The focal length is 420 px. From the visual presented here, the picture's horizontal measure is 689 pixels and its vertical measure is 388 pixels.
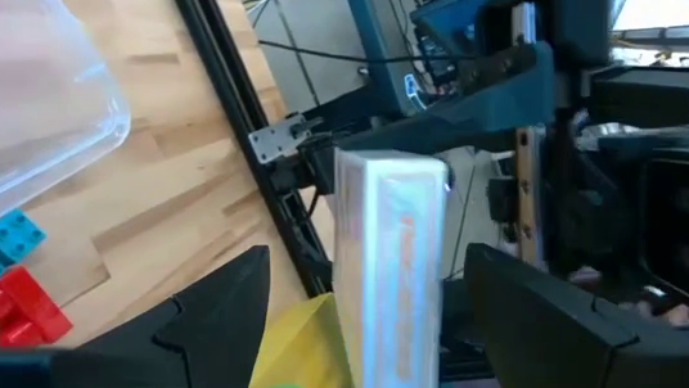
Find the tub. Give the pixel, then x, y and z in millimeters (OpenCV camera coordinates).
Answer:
(8, 105), at (-296, -78, 354)

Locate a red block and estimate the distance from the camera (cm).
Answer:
(14, 312), 30.0 cm

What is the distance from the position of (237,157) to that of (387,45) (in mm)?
584

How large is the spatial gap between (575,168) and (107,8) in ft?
1.738

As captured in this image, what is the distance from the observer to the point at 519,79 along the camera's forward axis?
149 millimetres

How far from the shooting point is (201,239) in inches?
20.22

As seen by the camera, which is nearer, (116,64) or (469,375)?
(116,64)

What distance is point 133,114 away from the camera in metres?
0.471

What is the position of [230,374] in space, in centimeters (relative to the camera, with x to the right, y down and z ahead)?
(-2.1, 3.4, 7.7)

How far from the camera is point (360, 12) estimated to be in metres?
1.021

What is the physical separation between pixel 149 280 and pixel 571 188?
41.0 cm

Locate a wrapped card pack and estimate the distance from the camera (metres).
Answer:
(393, 273), 0.103 metres

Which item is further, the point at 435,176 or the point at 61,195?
the point at 61,195

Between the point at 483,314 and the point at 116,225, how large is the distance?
41.4 centimetres

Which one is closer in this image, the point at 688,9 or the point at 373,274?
the point at 373,274

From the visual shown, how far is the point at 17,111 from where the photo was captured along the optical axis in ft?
1.179

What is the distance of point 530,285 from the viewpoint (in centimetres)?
8.0

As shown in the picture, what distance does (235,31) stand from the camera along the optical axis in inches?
27.04

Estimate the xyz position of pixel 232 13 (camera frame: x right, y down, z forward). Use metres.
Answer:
(-0.190, -0.305, 0.690)

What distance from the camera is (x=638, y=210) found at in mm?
156
